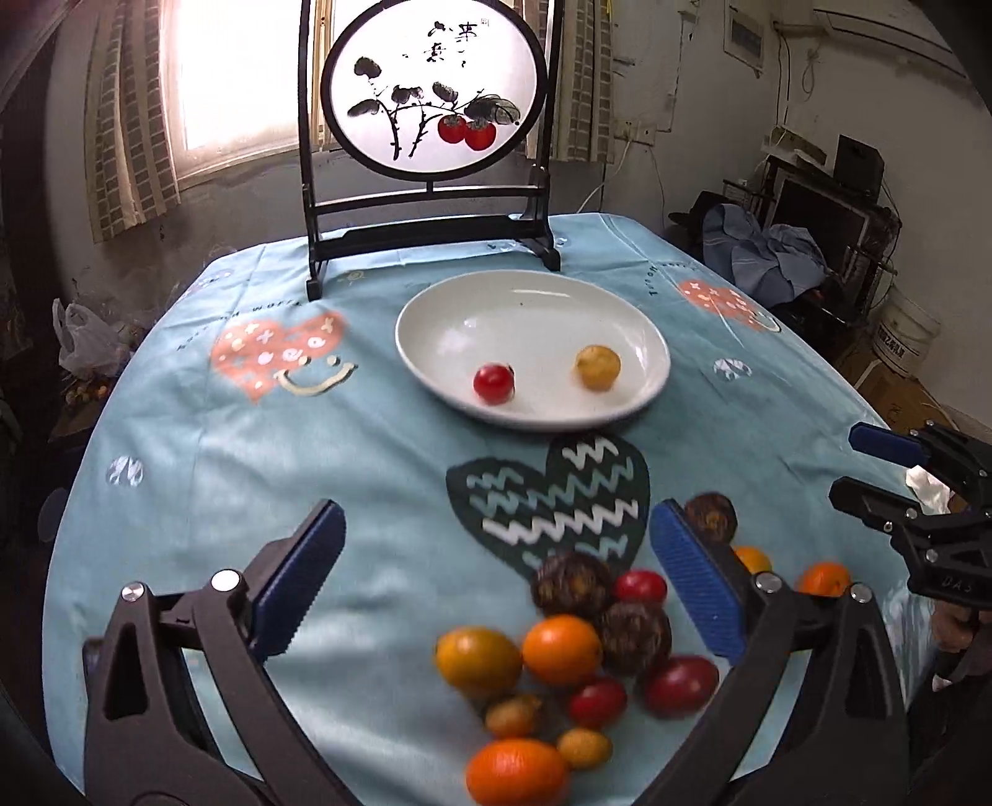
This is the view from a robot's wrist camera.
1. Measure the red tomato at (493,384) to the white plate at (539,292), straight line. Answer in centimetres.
19.5 cm
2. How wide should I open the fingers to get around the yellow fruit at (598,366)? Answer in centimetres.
3.8 cm
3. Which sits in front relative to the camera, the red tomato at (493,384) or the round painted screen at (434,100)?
the red tomato
